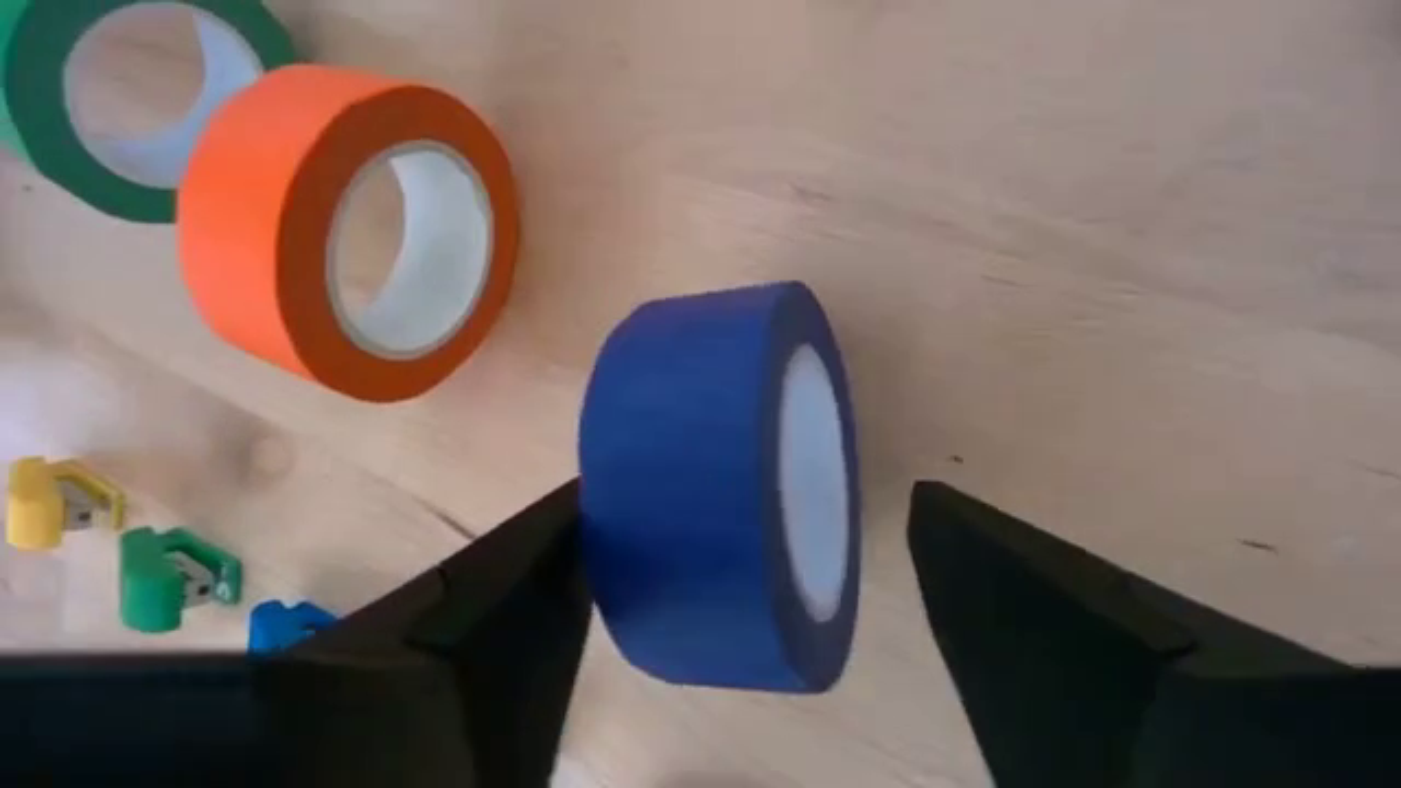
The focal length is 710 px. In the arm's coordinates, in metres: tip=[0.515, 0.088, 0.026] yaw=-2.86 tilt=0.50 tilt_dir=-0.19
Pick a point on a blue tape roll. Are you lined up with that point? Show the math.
Blue tape roll: pixel (701, 482)
Going straight down, the gripper lands at: (765, 514)
Gap right in the picture ~ 0.001 m
Gap up in the picture ~ 0.012 m
Picture right, in the arm's axes = (cos(yaw), sin(yaw)) = (cos(-2.86), sin(-2.86)) = (-0.961, -0.278)
Picture up, in the arm's axes = (-sin(yaw), cos(yaw)) = (0.278, -0.961)
Move = gap right * picture right + gap up * picture up = 0.001 * (-0.961, -0.278) + 0.012 * (0.278, -0.961) = (0.002, -0.012) m
Target = tip + move = (0.515, 0.088) + (0.002, -0.012) = (0.517, 0.076) m
Length of the move = sqrt(0.002**2 + (-0.012)**2) = 0.012 m
Lined up (within 0.02 m)? 0.012 < 0.02, so yes
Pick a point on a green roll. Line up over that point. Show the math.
Green roll: pixel (110, 88)
Going straight down, the gripper lands at: (765, 514)
Gap right in the picture ~ -0.157 m
Gap up in the picture ~ 0.081 m
Picture right, in the arm's axes = (cos(yaw), sin(yaw)) = (cos(-2.86), sin(-2.86)) = (-0.961, -0.278)
Picture up, in the arm's axes = (-sin(yaw), cos(yaw)) = (0.278, -0.961)
Move = gap right * picture right + gap up * picture up = -0.157 * (-0.961, -0.278) + 0.081 * (0.278, -0.961) = (0.173, -0.034) m
Target = tip + move = (0.515, 0.088) + (0.173, -0.034) = (0.688, 0.054) m
Length of the move = sqrt(0.173**2 + (-0.034)**2) = 0.176 m
Lined up to begin with (within 0.02 m)? 0.176 >= 0.02, so no
